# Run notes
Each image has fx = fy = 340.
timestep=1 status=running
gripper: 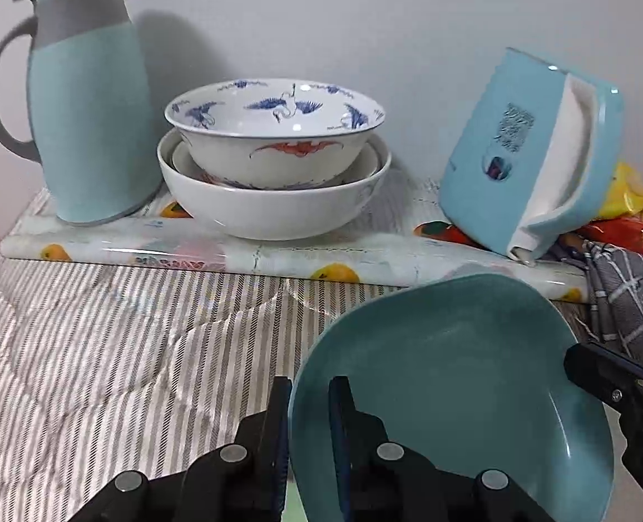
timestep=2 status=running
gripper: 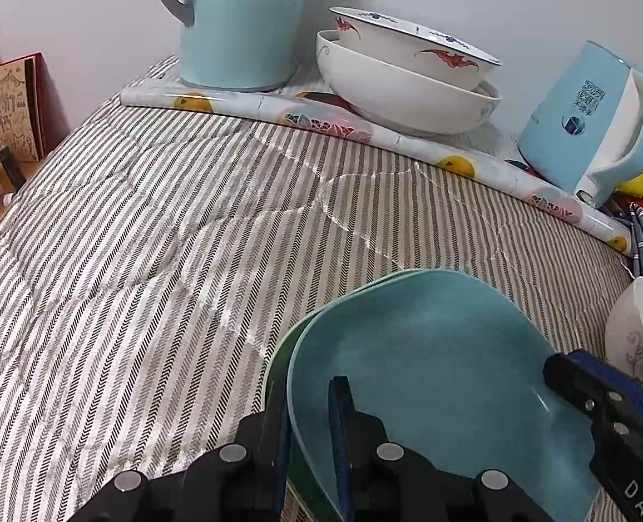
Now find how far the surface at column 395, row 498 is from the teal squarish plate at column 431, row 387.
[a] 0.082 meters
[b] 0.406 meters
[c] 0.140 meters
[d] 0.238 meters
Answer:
[a] 0.082 meters
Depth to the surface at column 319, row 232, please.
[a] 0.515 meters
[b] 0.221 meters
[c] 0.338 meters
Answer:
[b] 0.221 meters
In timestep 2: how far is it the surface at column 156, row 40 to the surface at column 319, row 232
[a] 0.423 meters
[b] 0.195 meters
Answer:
[a] 0.423 meters
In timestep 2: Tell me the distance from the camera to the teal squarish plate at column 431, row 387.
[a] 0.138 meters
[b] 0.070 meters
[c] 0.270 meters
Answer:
[a] 0.138 meters
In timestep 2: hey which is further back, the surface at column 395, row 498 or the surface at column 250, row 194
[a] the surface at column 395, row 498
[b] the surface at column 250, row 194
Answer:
[b] the surface at column 250, row 194
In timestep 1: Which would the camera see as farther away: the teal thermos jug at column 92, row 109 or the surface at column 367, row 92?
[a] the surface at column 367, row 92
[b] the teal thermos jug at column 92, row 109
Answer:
[a] the surface at column 367, row 92
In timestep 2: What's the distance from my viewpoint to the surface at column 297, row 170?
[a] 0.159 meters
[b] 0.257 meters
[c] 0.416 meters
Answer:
[b] 0.257 meters
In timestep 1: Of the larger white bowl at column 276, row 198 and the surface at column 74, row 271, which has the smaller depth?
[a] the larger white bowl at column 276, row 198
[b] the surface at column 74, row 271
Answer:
[a] the larger white bowl at column 276, row 198
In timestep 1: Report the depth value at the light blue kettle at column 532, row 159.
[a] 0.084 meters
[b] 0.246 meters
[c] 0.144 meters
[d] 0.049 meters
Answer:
[b] 0.246 meters
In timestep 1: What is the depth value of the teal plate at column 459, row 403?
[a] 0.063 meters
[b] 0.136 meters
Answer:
[b] 0.136 meters
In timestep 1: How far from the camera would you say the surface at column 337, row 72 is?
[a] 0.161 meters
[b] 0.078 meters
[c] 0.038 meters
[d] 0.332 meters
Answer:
[d] 0.332 meters
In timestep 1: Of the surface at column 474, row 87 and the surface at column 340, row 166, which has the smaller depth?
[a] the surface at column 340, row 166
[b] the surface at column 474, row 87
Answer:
[a] the surface at column 340, row 166
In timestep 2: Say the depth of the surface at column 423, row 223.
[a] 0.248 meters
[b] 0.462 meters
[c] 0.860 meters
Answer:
[a] 0.248 meters
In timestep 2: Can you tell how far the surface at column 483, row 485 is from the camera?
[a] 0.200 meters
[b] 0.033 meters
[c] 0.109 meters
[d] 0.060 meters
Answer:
[d] 0.060 meters
